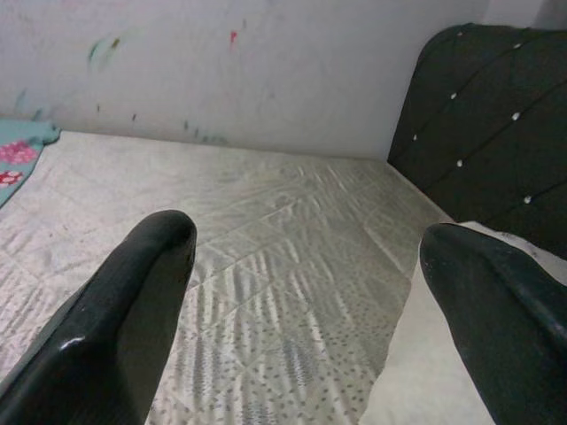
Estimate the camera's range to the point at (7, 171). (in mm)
888 mm
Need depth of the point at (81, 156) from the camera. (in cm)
103.7 cm
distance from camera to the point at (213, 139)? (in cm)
132.0 cm
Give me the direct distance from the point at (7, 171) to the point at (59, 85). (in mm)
411 mm
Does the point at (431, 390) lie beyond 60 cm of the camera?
No
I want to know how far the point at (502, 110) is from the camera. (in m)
0.938 m
